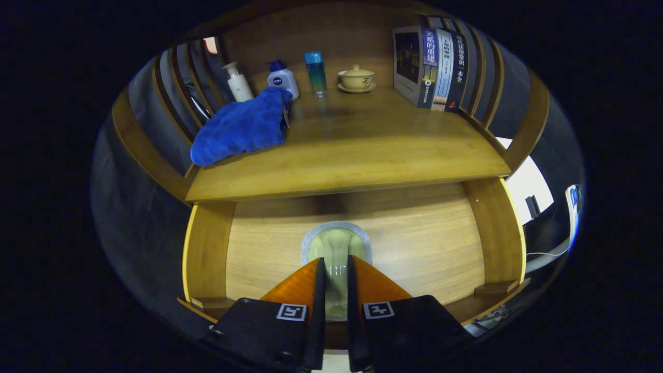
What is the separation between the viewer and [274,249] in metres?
0.278

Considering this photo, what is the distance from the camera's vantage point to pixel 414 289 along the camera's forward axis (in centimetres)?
20.9

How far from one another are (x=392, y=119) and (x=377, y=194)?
6.37 inches

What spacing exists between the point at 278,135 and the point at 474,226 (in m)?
0.393

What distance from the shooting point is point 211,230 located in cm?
24.3

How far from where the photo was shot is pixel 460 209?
27.3 centimetres

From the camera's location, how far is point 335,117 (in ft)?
0.916

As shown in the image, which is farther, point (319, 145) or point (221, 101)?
point (221, 101)

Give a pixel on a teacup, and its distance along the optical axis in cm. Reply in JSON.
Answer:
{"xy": [357, 79], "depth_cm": 28.9}

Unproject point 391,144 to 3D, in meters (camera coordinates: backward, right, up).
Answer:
(-0.222, 0.078, 0.079)

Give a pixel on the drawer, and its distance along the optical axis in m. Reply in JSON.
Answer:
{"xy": [414, 243], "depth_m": 0.255}

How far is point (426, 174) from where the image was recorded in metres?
0.187

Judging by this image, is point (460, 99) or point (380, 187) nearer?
point (380, 187)

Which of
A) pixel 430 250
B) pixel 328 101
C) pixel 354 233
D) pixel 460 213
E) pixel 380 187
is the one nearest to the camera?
pixel 354 233

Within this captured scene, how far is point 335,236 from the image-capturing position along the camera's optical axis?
0.164 m

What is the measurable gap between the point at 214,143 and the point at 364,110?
0.273 m

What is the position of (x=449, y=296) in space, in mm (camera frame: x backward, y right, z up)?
(-187, 194, -203)

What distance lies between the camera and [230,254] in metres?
0.276

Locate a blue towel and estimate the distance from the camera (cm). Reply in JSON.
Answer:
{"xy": [241, 126], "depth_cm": 19.3}

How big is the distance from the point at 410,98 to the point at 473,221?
1.087ft

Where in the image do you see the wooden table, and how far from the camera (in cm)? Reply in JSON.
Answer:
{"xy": [363, 150], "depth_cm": 21.9}
